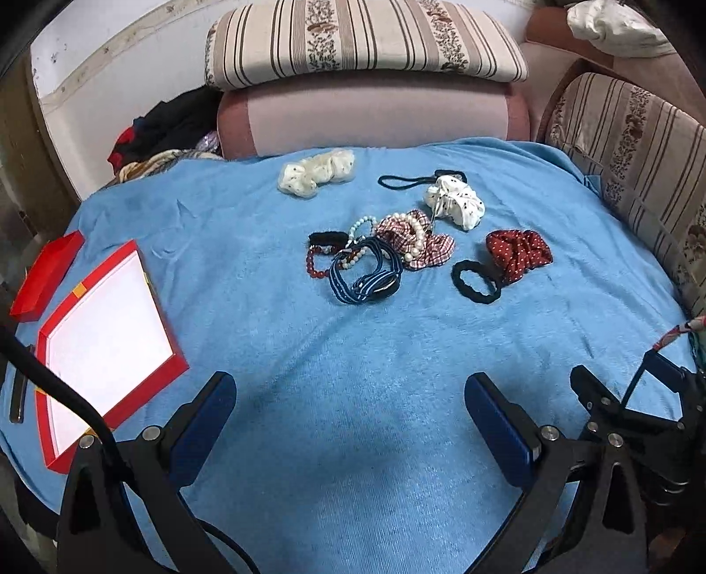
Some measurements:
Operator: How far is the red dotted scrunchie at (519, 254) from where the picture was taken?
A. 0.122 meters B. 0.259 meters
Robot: B.
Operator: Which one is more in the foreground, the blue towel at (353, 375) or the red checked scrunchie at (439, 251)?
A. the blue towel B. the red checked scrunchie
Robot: A.
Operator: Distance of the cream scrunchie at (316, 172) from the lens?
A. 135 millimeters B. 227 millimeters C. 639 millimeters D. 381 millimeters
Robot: D.
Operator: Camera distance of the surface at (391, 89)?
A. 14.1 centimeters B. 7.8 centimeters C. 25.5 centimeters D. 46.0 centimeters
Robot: D.
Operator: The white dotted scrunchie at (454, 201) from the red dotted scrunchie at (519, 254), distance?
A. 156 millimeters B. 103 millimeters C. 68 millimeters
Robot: B.
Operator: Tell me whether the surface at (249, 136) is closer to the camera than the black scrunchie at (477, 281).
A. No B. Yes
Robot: A.
